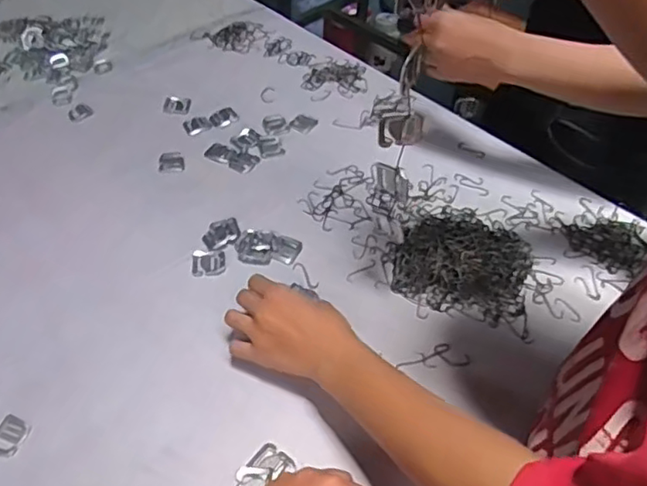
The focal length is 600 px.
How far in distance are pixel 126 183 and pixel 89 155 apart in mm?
77

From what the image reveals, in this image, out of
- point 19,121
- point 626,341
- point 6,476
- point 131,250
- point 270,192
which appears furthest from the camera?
point 19,121

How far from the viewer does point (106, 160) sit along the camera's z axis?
28.79 inches

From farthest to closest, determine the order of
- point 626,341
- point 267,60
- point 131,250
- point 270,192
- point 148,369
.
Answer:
point 267,60
point 270,192
point 131,250
point 148,369
point 626,341

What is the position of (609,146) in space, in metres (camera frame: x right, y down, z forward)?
(0.347, -0.117, 0.743)

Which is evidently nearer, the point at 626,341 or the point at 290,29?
the point at 626,341

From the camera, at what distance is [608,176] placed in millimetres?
753

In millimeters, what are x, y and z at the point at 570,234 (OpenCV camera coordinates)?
(276, -10, 682)

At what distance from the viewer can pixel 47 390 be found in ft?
1.72

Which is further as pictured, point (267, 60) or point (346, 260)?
point (267, 60)

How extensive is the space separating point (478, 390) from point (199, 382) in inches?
9.96

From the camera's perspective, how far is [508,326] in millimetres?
597

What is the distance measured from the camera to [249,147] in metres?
0.76

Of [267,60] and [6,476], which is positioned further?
[267,60]

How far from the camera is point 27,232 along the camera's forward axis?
2.096 feet

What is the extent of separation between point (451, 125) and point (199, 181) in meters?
0.34

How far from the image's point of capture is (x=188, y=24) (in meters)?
0.96

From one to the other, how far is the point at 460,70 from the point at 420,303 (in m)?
0.26

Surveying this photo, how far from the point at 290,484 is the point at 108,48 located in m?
0.74

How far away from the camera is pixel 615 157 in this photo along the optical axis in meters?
0.74

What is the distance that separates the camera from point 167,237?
0.65 meters

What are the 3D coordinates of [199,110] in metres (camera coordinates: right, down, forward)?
(-0.168, -0.179, 0.805)

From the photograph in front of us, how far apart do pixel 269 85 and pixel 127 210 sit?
29.5 cm
